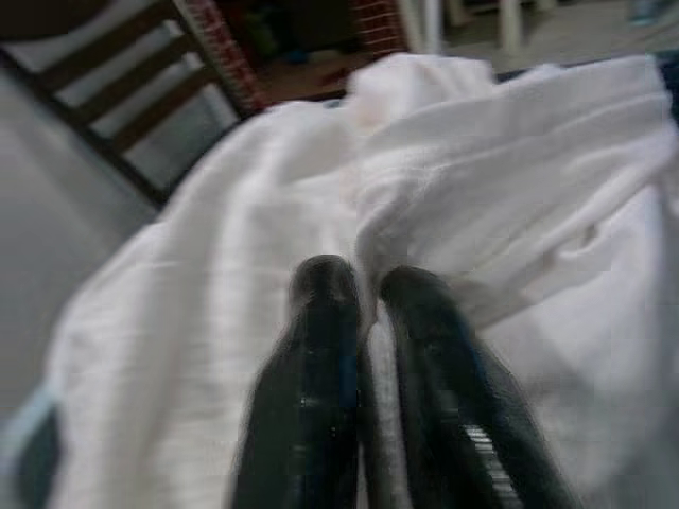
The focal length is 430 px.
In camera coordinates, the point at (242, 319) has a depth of 0.107 m.
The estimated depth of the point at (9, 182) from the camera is 0.821 m.
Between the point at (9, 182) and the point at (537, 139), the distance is 0.998 m.
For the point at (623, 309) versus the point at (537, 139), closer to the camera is the point at (623, 309).
